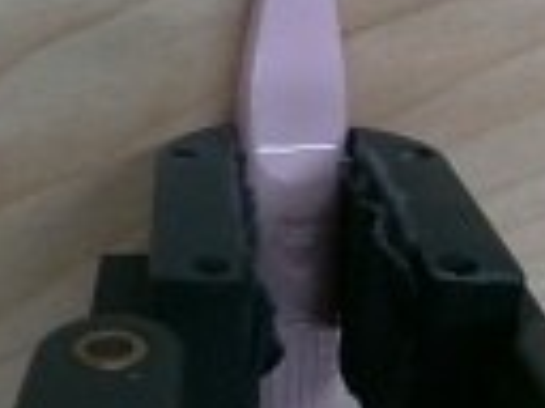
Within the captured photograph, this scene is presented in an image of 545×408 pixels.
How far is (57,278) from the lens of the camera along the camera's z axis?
0.346ft

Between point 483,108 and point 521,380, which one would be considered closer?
point 521,380

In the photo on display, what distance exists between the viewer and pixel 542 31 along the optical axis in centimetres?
11.1

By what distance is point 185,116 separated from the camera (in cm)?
10.4

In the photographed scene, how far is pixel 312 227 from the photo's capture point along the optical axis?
0.10 metres

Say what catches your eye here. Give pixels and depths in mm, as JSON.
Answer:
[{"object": "pink toothbrush", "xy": [287, 48], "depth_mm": 97}]

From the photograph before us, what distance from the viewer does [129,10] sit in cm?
10.1

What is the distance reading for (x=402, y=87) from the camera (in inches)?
4.29

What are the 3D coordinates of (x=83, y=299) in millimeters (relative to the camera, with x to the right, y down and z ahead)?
(-22, 11, 107)

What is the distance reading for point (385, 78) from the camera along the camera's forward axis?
4.25 inches

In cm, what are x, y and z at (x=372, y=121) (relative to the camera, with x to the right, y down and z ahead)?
(1.1, -0.9, 10.3)

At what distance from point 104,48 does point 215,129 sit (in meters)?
0.02

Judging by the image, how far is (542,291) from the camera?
118 mm

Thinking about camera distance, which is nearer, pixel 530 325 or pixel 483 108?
pixel 530 325

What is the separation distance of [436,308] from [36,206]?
5.0cm
